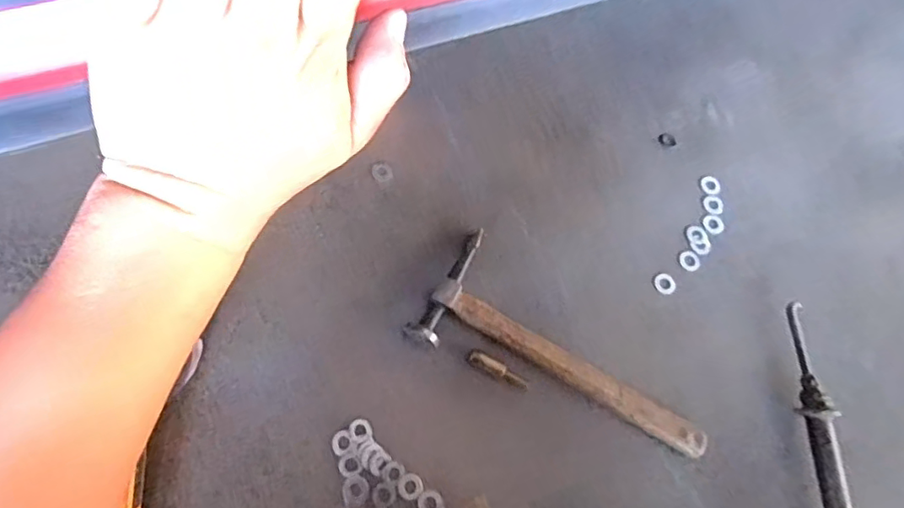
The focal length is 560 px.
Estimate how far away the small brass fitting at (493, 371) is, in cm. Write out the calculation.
Edges: (467, 353), (527, 386)
True span ≈ 7.0 cm
Span in pixels = √((527 − 467)² + (386 − 353)²) = 68 px
Depth = focal length × true span / span in pixels = 560 × 7.0 / 68 = 57.6 cm
